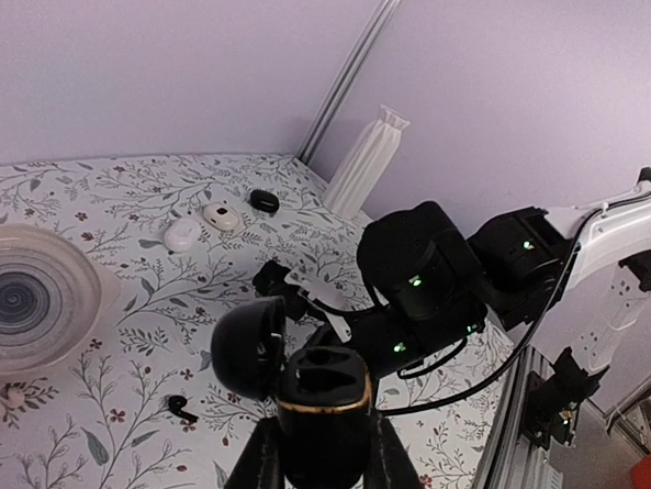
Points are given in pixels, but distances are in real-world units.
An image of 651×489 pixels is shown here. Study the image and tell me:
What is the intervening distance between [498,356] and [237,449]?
0.542 metres

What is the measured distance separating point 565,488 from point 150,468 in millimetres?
580

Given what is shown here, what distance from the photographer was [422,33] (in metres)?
0.757

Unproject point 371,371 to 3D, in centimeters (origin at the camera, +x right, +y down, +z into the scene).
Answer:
(3.8, 10.4, 29.4)

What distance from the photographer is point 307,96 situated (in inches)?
32.95

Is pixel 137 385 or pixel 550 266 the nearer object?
pixel 550 266

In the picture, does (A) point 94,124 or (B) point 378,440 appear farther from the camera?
(A) point 94,124

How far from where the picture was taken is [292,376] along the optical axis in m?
0.080

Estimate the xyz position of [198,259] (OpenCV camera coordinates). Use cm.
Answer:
(-16.3, 2.0, 46.2)

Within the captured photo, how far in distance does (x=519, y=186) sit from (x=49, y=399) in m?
0.834

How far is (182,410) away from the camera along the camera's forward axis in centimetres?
29.5

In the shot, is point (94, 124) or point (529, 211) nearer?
point (529, 211)

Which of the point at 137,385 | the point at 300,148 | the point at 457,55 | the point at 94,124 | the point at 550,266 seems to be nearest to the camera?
the point at 550,266

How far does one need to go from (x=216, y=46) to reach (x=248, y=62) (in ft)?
0.284

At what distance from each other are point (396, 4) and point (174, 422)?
0.931 meters

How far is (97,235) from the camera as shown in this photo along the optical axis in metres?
0.399

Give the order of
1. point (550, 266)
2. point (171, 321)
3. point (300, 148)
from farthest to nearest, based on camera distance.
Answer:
point (300, 148) > point (171, 321) > point (550, 266)

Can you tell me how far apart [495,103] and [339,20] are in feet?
1.259

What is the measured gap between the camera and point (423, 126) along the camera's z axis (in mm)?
806

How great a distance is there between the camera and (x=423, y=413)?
435mm

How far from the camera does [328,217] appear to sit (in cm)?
75.5

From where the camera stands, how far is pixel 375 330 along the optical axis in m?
0.294

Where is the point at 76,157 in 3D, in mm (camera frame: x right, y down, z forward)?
(-392, -137, 489)
